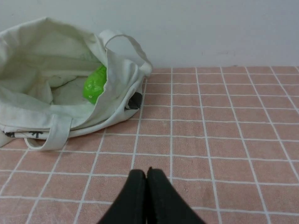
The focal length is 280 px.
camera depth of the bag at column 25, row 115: 14.4 inches
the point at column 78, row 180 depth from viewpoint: 13.3 inches
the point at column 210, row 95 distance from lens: 20.0 inches
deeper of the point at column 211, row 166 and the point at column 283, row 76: the point at column 283, row 76
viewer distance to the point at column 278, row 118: 17.4 inches
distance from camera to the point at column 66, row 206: 12.0 inches
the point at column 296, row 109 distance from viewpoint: 18.3 inches
